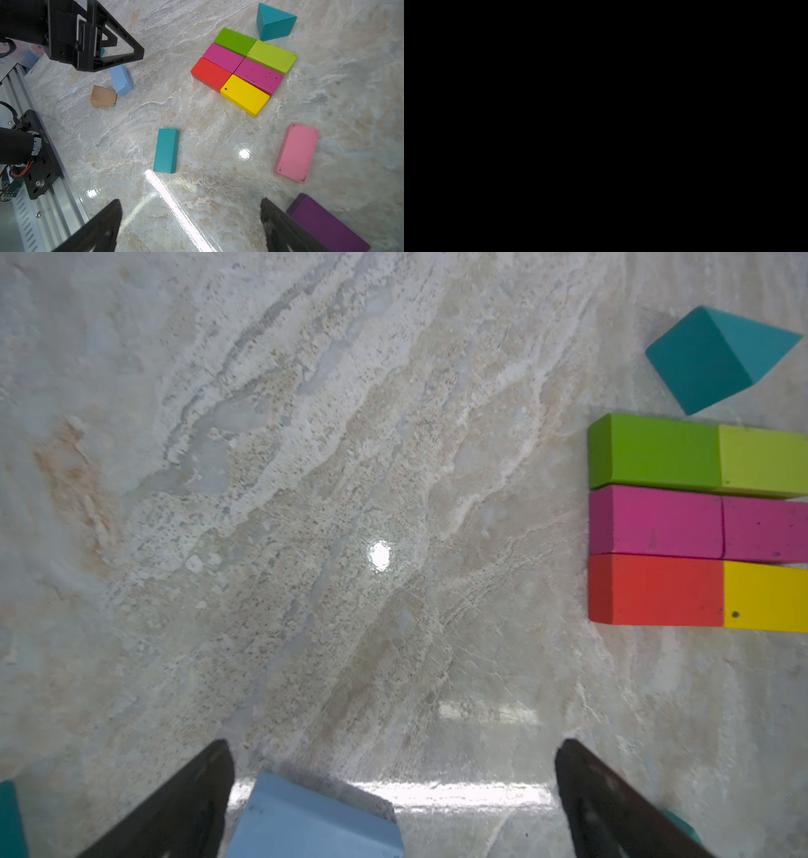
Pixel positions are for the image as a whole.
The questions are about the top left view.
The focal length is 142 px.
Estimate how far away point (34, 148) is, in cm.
28.4
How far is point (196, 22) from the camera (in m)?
0.28
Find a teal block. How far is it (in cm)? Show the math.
Position in the image: (166, 150)
Endpoints: (155, 149), (177, 151)
Size in the image = √((177 - 155)² + (151 - 149)²) = 22 px
Actual size ≈ 3.3 cm
Distance = focal length · actual size / size in the image = 142 · 3.3 / 22 = 21.3 cm
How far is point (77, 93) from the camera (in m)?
0.32
